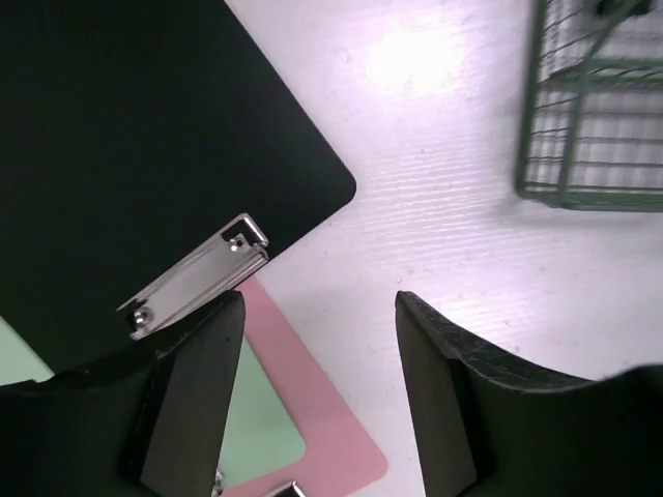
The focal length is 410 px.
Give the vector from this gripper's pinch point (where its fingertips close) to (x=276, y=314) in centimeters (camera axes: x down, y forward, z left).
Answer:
(1.9, 9.2, 2.9)

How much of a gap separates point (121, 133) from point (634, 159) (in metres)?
0.281

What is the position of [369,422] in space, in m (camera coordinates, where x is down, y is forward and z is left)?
(0.107, 0.257, -0.022)

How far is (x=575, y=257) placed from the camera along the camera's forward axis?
0.232m

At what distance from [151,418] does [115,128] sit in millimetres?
196

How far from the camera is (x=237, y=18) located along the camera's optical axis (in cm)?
20.7

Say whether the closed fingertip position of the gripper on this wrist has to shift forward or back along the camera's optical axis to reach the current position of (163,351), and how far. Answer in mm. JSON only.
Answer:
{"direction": "back", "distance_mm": 61}

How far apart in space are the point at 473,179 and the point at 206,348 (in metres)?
0.176

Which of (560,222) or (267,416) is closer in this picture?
(560,222)

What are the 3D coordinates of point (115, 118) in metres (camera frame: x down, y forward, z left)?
(-0.074, 0.218, 0.119)

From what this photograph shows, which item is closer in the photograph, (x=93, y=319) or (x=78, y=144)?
(x=78, y=144)

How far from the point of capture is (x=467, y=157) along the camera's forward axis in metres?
0.221

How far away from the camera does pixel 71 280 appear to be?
0.238 meters

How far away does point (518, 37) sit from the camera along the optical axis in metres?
0.207

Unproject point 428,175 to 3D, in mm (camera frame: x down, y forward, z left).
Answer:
(-44, 223, -52)

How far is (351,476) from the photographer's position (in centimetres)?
26.6

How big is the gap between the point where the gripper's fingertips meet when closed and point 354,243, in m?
0.087

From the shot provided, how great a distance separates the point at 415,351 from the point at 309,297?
13.8 centimetres

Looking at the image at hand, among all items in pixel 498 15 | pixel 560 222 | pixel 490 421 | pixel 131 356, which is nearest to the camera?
pixel 490 421

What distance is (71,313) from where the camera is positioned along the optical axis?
243 mm

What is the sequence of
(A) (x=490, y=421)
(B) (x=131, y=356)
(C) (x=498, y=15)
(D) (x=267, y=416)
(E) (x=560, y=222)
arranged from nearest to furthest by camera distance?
(A) (x=490, y=421), (B) (x=131, y=356), (C) (x=498, y=15), (E) (x=560, y=222), (D) (x=267, y=416)

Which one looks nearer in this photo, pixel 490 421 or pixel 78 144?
pixel 490 421

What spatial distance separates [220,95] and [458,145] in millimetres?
131

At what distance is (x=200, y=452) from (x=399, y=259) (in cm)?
16.0

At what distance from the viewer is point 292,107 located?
0.706 ft

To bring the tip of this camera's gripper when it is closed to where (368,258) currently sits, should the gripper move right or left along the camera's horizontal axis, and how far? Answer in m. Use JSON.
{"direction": "right", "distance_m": 0.025}

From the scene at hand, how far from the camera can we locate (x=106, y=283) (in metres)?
0.238
